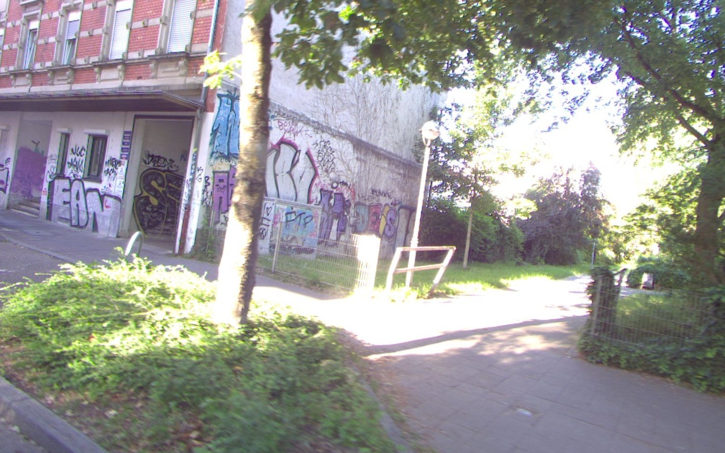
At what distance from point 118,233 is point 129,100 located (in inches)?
146

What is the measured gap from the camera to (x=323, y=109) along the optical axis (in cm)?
1479

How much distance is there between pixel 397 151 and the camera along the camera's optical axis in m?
18.7

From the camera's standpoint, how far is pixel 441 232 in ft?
68.9

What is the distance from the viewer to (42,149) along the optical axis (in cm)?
1779

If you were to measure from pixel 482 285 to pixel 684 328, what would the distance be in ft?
18.1

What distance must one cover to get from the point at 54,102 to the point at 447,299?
12012 millimetres

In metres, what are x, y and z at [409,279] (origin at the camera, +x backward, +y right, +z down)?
(-12.06, 1.21, 1.29)

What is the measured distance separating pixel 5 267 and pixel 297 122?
7.77 m

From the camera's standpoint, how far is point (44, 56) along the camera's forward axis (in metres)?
16.6

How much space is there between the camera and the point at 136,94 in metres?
10.9

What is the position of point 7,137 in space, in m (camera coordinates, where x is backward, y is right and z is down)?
(-17.60, -12.86, -3.10)

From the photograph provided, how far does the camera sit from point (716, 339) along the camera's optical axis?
587 cm

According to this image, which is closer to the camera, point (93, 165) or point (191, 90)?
point (191, 90)

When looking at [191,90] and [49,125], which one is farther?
[49,125]

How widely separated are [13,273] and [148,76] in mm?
7037

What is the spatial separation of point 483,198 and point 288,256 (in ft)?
28.5

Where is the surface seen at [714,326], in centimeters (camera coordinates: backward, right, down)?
(-595, 452, 123)

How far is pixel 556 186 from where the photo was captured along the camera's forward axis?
3182 cm

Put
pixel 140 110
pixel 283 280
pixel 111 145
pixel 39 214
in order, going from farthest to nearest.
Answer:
pixel 39 214
pixel 111 145
pixel 140 110
pixel 283 280

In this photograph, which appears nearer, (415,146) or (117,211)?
(117,211)

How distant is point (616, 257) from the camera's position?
205 feet

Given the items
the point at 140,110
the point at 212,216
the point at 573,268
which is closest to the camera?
the point at 212,216
